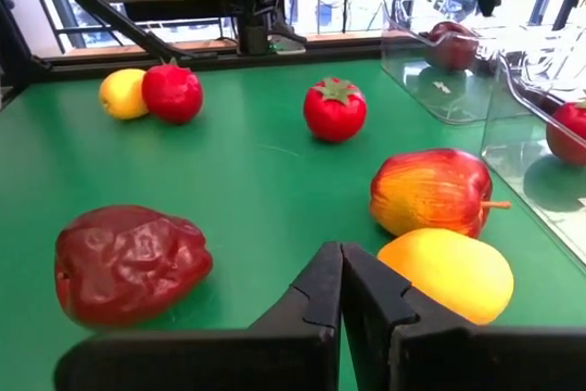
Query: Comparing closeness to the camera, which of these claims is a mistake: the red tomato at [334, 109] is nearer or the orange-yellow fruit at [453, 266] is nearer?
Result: The red tomato is nearer
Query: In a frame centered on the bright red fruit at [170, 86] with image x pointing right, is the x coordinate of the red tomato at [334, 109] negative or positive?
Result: Positive
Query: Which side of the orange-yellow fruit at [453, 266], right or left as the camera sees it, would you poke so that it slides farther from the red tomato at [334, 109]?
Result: Left
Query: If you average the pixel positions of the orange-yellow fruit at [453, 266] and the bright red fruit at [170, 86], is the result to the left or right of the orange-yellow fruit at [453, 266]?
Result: Left
